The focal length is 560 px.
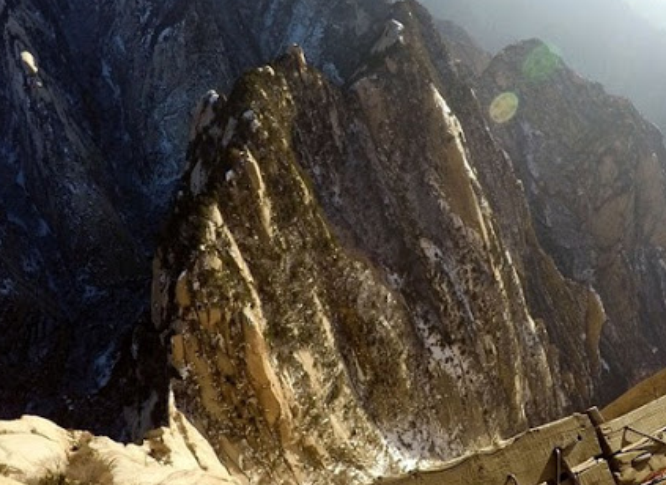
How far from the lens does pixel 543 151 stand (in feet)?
176

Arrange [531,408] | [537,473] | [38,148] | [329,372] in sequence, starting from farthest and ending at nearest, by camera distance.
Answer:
[38,148] > [531,408] > [329,372] > [537,473]

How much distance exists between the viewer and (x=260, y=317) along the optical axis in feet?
61.2

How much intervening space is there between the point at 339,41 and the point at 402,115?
2274cm

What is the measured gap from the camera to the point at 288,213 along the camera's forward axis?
2208cm

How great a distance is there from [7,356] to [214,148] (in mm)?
20284

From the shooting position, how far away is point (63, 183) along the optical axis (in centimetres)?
4267

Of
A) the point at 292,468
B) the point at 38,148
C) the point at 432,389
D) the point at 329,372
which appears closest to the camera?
the point at 292,468

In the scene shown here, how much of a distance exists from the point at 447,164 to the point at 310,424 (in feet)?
52.9

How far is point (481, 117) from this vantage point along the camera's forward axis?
40.2 m

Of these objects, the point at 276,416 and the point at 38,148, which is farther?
the point at 38,148

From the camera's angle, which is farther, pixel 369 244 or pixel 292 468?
pixel 369 244

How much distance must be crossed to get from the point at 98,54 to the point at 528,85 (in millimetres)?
40852

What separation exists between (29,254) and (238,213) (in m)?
27.4

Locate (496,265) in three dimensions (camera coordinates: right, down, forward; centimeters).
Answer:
(867, 121, 2884)

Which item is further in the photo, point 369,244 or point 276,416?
point 369,244

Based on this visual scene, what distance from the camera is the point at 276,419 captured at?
55.6ft

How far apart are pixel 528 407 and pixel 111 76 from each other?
4454cm

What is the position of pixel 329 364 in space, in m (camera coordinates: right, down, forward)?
(-0.08, 4.44, 20.13)

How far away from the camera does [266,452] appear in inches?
644

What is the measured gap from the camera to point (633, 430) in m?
3.62

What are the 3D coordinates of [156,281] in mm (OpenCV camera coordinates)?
(-5881, 1319, 19195)

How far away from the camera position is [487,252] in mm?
28362
